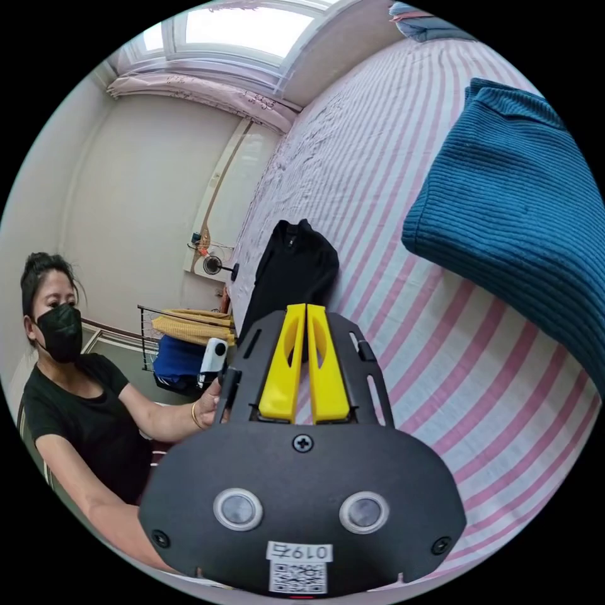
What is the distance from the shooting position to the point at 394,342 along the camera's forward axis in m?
0.227

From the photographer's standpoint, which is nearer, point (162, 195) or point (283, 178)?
point (283, 178)

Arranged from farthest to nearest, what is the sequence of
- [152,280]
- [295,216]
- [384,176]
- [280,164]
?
[152,280]
[280,164]
[295,216]
[384,176]

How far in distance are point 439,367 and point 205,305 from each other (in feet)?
10.038

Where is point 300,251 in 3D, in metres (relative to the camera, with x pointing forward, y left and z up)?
(0.571, 0.015, 0.182)

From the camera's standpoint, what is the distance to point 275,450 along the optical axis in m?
0.043

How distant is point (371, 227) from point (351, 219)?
0.254 feet

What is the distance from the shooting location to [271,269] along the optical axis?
797mm

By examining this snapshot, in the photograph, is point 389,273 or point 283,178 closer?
point 389,273

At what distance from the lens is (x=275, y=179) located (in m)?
1.390

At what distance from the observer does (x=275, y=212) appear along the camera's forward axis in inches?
42.11

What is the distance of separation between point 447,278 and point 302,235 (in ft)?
1.439

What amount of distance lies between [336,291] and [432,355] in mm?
231

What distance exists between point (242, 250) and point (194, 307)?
58.00 inches

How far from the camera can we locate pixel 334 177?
46.8cm

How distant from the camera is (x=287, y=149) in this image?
4.395 ft

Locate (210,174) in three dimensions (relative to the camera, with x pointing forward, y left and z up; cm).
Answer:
(184.3, 131.3, 183.3)

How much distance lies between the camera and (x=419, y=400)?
0.552 ft

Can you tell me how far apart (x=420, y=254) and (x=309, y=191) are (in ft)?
2.034

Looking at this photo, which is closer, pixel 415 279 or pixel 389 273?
pixel 415 279

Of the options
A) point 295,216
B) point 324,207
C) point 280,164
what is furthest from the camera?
point 280,164

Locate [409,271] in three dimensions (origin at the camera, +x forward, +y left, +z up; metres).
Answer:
(0.229, -0.154, 0.049)

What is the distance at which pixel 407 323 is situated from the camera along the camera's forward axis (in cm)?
21.6
